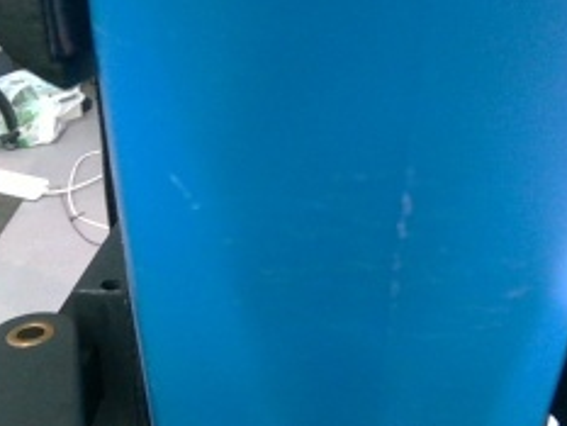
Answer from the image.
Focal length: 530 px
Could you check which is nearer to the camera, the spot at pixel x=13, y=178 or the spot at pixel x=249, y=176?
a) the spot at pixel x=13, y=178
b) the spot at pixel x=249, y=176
b) the spot at pixel x=249, y=176
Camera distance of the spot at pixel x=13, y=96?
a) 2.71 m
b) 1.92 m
b) 1.92 m
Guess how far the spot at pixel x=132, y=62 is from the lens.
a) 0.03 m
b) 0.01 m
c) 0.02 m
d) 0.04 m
d) 0.04 m
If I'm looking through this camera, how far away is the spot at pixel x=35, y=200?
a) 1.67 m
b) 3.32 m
a) 1.67 m
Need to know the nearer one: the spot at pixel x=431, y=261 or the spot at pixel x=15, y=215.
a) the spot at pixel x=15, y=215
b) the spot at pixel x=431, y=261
b) the spot at pixel x=431, y=261
